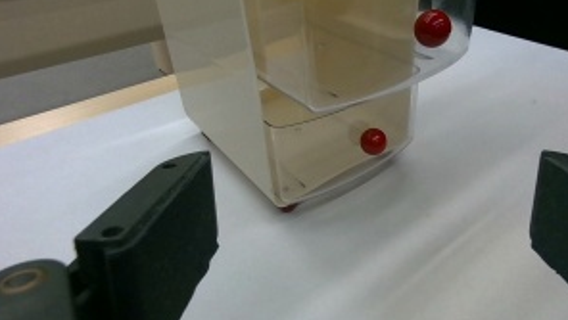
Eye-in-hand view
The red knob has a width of 17 mm.
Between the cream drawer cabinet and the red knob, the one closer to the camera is the red knob.
